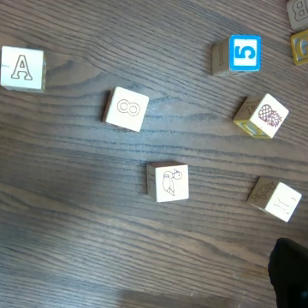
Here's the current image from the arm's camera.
Question: Say whether the owl cube @ column 168, row 181 is located less than 110mm from the camera that shot this. Format: JSON
Answer: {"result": false}

Question: In this picture, how far from the camera is point column 139, row 200 (millimeters)? Format: JSON
Answer: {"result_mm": 267}

Question: how far the owl cube @ column 168, row 181 from point column 73, row 276
Report lengths in millimeters. Format: JSON
Answer: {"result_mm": 128}

